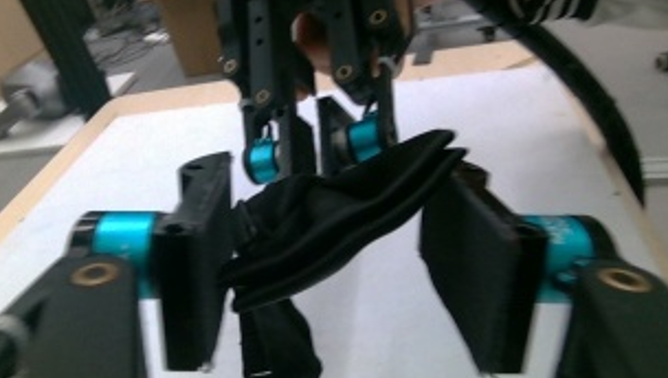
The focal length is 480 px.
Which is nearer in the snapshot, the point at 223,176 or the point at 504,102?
the point at 223,176

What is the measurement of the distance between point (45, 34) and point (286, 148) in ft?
4.29

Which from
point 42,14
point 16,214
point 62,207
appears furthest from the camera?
point 42,14

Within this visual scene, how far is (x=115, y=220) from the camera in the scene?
80 millimetres

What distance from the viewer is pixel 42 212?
1.425ft

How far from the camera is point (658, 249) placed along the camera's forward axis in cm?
29.7

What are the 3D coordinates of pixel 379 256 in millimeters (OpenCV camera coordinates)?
(29, 44, 323)

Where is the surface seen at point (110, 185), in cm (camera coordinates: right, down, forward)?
(-22.2, -0.3, 45.2)

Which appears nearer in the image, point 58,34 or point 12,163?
point 58,34

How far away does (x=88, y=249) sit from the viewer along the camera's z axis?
0.249ft

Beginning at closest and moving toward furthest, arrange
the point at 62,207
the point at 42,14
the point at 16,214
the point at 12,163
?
1. the point at 62,207
2. the point at 16,214
3. the point at 42,14
4. the point at 12,163

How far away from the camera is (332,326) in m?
0.28

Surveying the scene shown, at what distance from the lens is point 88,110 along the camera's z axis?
129.9 centimetres

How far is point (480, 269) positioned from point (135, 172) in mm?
444

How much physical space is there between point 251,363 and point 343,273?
0.19 metres

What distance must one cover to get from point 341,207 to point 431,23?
7.250 feet

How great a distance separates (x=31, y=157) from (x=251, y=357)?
223.6cm

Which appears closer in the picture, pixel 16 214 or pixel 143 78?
pixel 16 214

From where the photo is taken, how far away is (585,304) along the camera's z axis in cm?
6.9

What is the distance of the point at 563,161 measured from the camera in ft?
1.23

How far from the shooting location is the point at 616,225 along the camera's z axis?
12.46 inches

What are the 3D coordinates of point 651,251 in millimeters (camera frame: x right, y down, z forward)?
(181, 35, 296)

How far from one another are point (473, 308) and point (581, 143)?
34.5 centimetres
